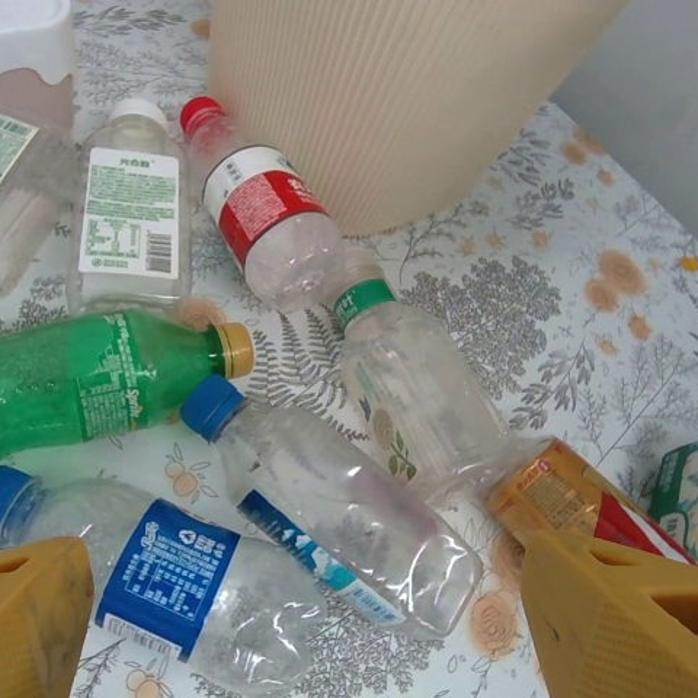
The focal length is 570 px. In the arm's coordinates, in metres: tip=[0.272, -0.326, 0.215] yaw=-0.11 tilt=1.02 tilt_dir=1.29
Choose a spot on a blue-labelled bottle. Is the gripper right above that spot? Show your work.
Blue-labelled bottle: at (178, 575)
Where the gripper would land: (201, 640)
Error right in the image: about -0.012 m
Error up in the image: about 0.023 m
Image right, in the arm's axes = (cos(yaw), sin(yaw)) = (cos(-0.11), sin(-0.11)) = (0.994, -0.110)
Image up, in the arm's axes = (-sin(yaw), cos(yaw)) = (0.110, 0.994)
Move = error right * image right + error up * image up = -0.012 * (0.994, -0.110) + 0.023 * (0.110, 0.994) = (-0.009, 0.024) m
Target = tip + move = (0.272, -0.326) + (-0.009, 0.024) = (0.263, -0.302) m
Length of the move = sqrt((-0.009)^2 + 0.024^2) = 0.026 m
Lined up (within 0.02 m)? 0.026 >= 0.02, so no
